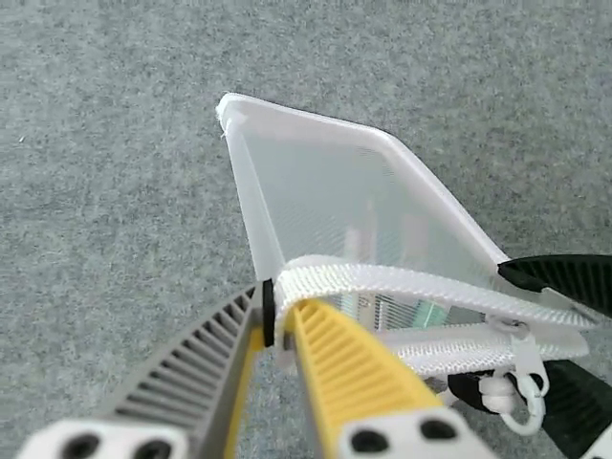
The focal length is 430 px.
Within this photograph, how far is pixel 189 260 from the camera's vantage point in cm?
28.9

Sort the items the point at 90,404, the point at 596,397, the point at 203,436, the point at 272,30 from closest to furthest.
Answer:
1. the point at 203,436
2. the point at 596,397
3. the point at 90,404
4. the point at 272,30

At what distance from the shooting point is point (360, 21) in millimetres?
334

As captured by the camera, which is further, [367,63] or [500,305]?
[367,63]

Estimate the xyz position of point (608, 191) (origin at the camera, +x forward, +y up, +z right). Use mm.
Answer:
(324, 25, 233)

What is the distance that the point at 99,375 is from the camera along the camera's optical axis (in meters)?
0.27

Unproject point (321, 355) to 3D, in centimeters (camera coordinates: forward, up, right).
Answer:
(9.6, -2.9, 0.6)

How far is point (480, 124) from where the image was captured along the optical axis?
0.33 metres

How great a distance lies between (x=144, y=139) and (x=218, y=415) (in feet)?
0.85

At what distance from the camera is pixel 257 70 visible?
1.048ft

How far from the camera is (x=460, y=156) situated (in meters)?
0.32

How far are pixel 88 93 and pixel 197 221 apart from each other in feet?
0.39

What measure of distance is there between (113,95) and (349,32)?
0.590ft

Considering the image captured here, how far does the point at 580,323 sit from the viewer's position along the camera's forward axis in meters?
0.14

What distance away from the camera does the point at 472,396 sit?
165 millimetres

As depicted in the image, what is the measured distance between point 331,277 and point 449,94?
10.39 inches

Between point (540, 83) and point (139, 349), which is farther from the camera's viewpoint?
point (540, 83)
